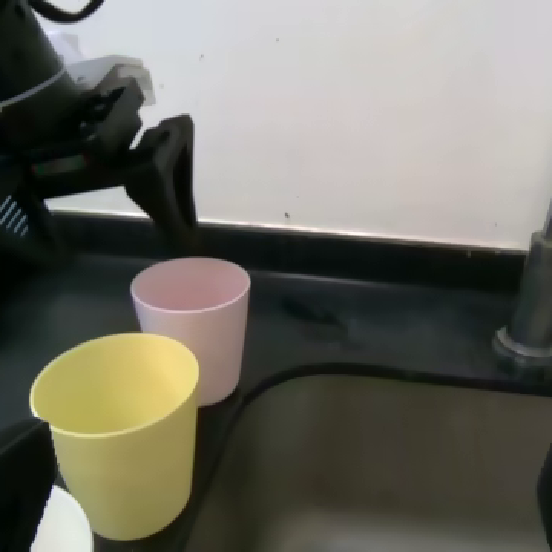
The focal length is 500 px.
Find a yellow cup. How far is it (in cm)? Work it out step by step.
Pixel: (112, 393)
Edges: (93, 340), (175, 517)
Size in pixels = sqrt((175 - 93)**2 + (517 - 340)**2) = 195 px
True size ~ 10.0 cm
Distance from the camera = focal length * true size / size in pixels = 500 * 10.0 / 195 = 25.6 cm
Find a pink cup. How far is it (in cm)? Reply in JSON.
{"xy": [192, 290], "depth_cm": 35.7}
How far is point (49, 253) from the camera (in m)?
0.33
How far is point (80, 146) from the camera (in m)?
0.25
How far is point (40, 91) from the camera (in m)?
0.24
